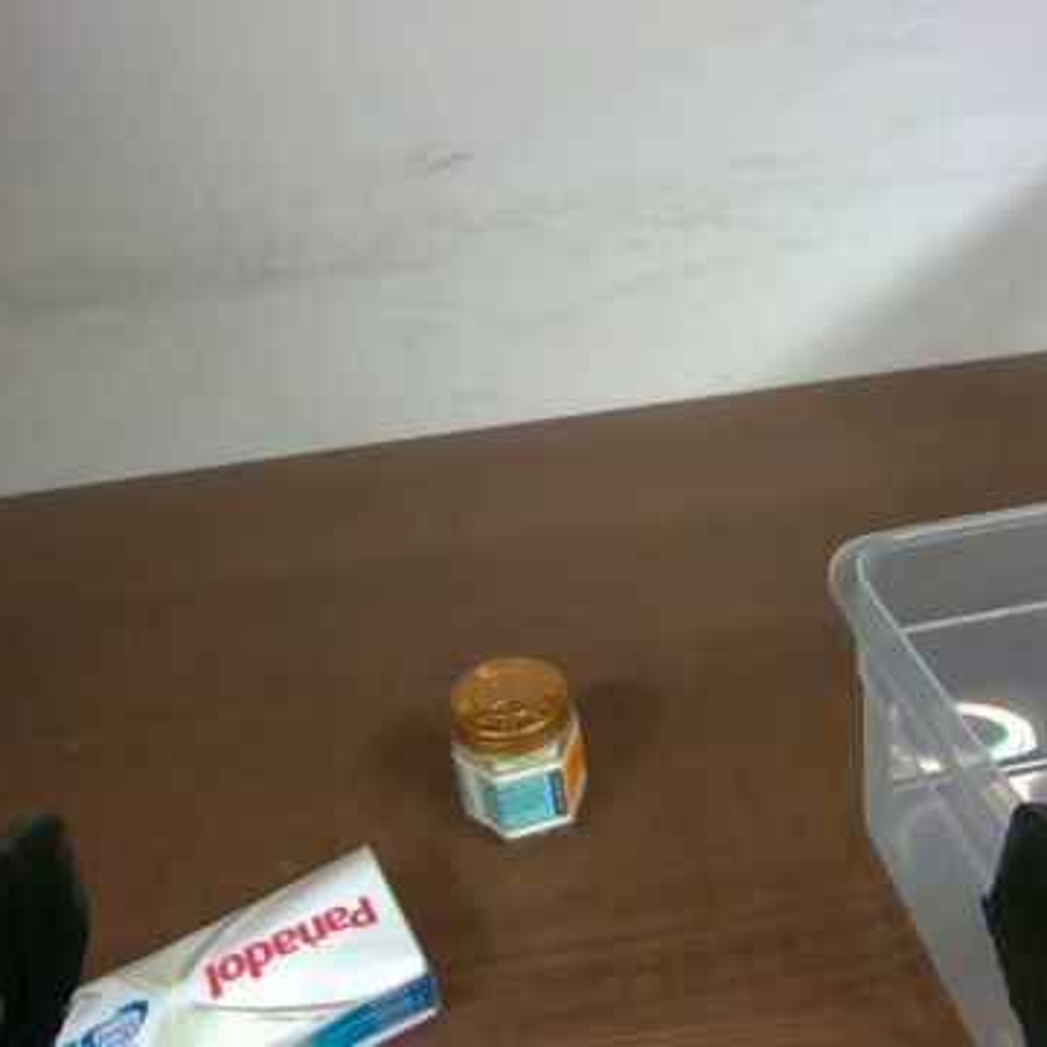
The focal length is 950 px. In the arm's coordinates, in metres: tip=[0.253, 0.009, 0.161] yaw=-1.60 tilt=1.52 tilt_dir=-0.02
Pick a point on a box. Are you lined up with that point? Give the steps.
Box: pixel (301, 972)
Where the gripper would land if it went straight down: below the image
Gap right in the image ~ -0.086 m
Gap up in the image ~ 0.100 m
Image right, in the arm's axes = (cos(yaw), sin(yaw)) = (cos(-1.60), sin(-1.60)) = (-0.029, -1.000)
Image up, in the arm's axes = (-sin(yaw), cos(yaw)) = (1.000, -0.029)
Move = gap right * image right + gap up * image up = -0.086 * (-0.029, -1.000) + 0.100 * (1.000, -0.029) = (0.102, 0.083) m
Goal = tip + move = (0.253, 0.009) + (0.102, 0.083) = (0.355, 0.092) m
Distance to move = sqrt(0.102**2 + 0.083**2) = 0.132 m
Lined up (within 0.02 m)? 0.132 >= 0.02, so no
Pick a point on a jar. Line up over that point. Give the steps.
Jar: pixel (516, 713)
Where the gripper would land if it went straight down: below the image
Gap right in the image ~ -0.025 m
Gap up in the image ~ 0.172 m
Image right, in the arm's axes = (cos(yaw), sin(yaw)) = (cos(-1.60), sin(-1.60)) = (-0.029, -1.000)
Image up, in the arm's axes = (-sin(yaw), cos(yaw)) = (1.000, -0.029)
Move = gap right * image right + gap up * image up = -0.025 * (-0.029, -1.000) + 0.172 * (1.000, -0.029) = (0.173, 0.020) m
Goal = tip + move = (0.253, 0.009) + (0.173, 0.020) = (0.426, 0.029) m
Distance to move = sqrt(0.173**2 + 0.020**2) = 0.174 m
Lined up to begin with (within 0.02 m)? 0.174 >= 0.02, so no
